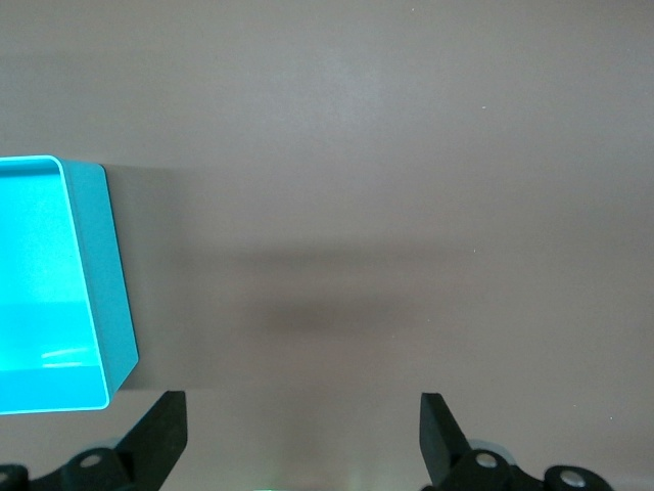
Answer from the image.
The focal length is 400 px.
Prompt: Find the distance between the spot at (107, 231) and the camera.
Response: Approximately 53.5 centimeters

Prompt: Tell me how far it is between the spot at (147, 431) and the spot at (399, 432).
Response: Approximately 59.1 centimeters

Prompt: Find the distance between the spot at (361, 17) and the camera.
Response: Approximately 49.4 centimeters

Prompt: What's the camera depth reading for the spot at (399, 432)?
Response: Approximately 63.4 centimeters

Prompt: Which has more distance from the camera: the spot at (132, 35) or the spot at (147, 431)?
Response: The spot at (132, 35)

Prompt: How much distance separates the camera from the spot at (200, 347)?
Response: Approximately 60.1 centimeters

Prompt: The spot at (52, 230): less than 90 centimeters from camera? (yes/no)
Response: Yes

